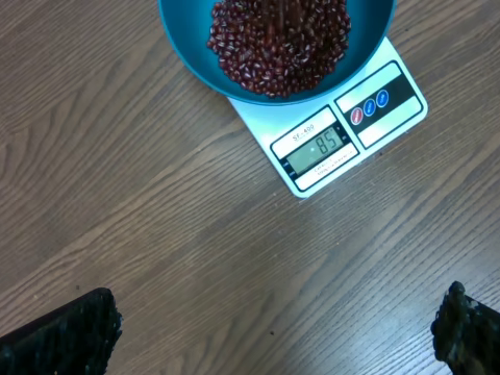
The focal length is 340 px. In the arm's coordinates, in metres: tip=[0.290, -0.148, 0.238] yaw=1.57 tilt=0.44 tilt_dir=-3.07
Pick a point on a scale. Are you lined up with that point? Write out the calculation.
Scale: at (340, 141)
Going straight down, the gripper lands at: (289, 218)
Gap right in the picture ~ 0.047 m
Gap up in the picture ~ 0.076 m
Picture right, in the arm's axes = (cos(yaw), sin(yaw)) = (cos(1.57), sin(1.57)) = (0.001, 1.000)
Picture up, in the arm's axes = (-sin(yaw), cos(yaw)) = (-1.000, 0.001)
Move = gap right * picture right + gap up * picture up = 0.047 * (0.001, 1.000) + 0.076 * (-1.000, 0.001) = (-0.076, 0.047) m
Target = tip + move = (0.290, -0.148) + (-0.076, 0.047) = (0.214, -0.101) m
Distance to move = sqrt((-0.076)**2 + 0.047**2) = 0.089 m
Lined up (within 0.02 m)? 0.089 >= 0.02, so no
